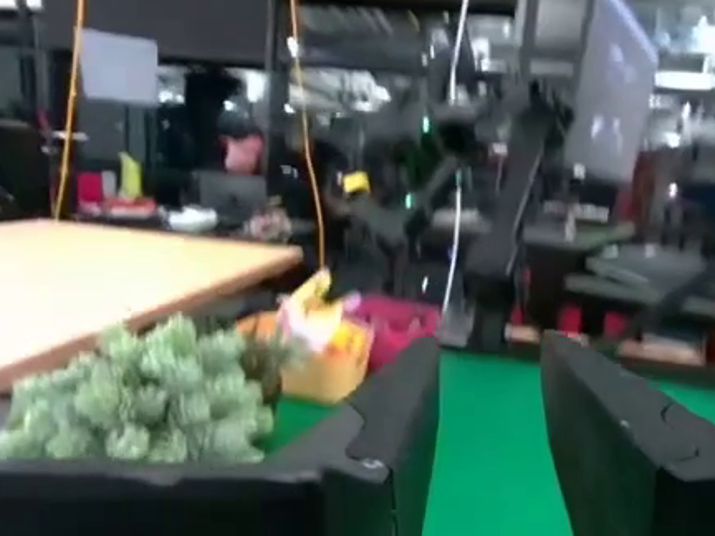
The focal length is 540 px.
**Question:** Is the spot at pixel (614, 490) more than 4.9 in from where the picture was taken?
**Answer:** No.

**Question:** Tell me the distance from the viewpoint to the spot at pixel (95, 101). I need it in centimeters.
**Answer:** 306.0

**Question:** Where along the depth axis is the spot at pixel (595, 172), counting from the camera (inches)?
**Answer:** 45.2

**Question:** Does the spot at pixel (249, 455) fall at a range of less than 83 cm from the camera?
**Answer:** Yes.

